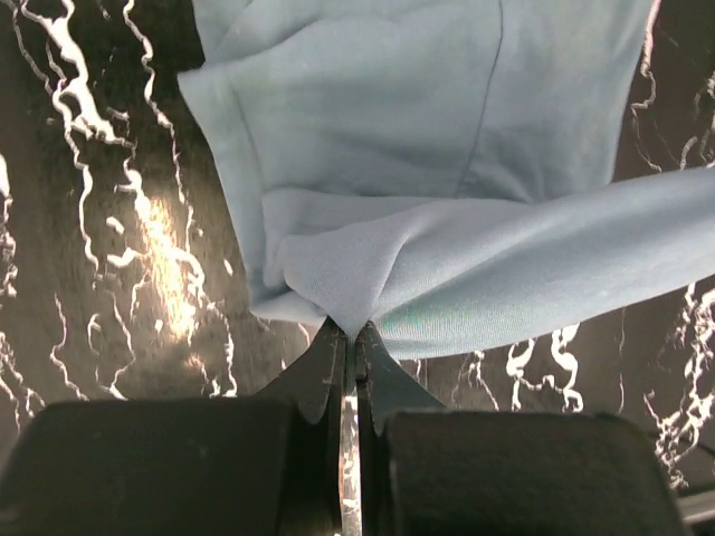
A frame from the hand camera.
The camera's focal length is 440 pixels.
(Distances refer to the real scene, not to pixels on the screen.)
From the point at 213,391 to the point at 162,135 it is 0.17 metres.
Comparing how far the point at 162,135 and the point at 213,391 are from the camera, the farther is the point at 213,391.
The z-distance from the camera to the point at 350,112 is 0.25 metres.
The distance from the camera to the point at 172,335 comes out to 0.28 metres.
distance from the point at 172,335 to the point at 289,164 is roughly 0.13 metres
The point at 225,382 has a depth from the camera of 0.30 metres.
